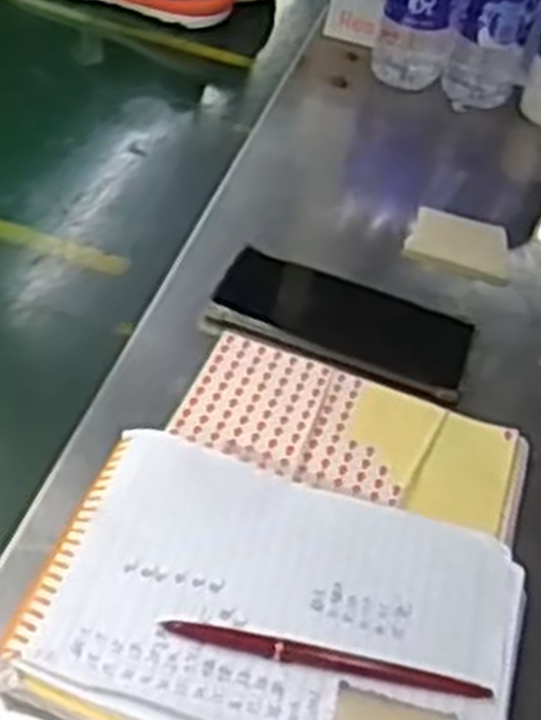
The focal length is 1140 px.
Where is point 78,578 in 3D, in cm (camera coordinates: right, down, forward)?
(-8.7, 9.7, 53.5)

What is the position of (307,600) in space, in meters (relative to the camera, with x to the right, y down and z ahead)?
(0.017, 0.110, 0.557)

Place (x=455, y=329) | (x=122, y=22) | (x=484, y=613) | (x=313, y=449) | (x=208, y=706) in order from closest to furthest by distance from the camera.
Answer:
(x=208, y=706), (x=484, y=613), (x=313, y=449), (x=455, y=329), (x=122, y=22)

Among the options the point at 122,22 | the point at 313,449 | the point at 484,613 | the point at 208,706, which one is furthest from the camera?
the point at 122,22

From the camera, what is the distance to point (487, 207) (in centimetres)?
104.4

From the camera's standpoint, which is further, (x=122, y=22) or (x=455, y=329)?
(x=122, y=22)

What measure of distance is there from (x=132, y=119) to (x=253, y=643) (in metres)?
0.511

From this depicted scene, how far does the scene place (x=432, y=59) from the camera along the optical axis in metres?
0.996

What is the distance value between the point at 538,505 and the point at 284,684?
0.201 m

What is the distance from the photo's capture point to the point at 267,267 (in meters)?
0.725

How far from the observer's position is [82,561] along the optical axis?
541 millimetres

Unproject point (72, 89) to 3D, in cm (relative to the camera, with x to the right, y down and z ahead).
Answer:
(-16.7, -22.7, 94.0)

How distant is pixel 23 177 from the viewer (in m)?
0.832

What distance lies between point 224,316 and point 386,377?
0.105m

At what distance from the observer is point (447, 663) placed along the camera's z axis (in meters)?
0.543

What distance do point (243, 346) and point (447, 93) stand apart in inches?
17.33

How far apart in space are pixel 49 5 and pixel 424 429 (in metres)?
0.651

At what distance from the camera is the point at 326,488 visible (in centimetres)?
61.5

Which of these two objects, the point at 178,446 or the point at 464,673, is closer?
the point at 464,673

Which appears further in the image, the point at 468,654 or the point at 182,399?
the point at 182,399

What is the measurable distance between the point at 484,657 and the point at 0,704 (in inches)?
8.50

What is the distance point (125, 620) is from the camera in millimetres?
527

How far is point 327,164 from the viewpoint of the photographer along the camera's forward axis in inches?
41.31
